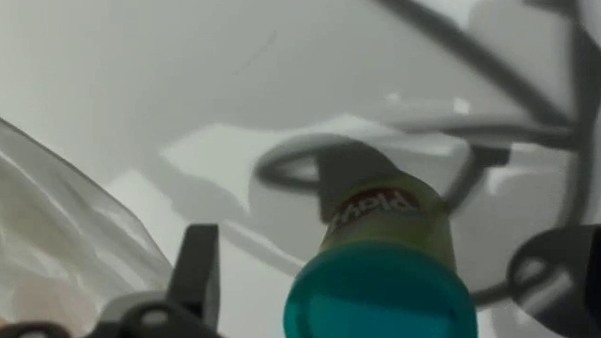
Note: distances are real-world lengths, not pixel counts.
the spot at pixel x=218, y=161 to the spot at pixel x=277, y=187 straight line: 2.2 cm.
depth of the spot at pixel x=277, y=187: 23.2 cm.
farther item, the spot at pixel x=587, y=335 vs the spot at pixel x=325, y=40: The spot at pixel x=587, y=335.
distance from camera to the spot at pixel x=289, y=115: 21.8 cm.
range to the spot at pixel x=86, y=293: 23.8 cm.
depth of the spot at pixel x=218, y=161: 23.2 cm.
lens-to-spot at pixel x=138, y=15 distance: 21.1 cm.
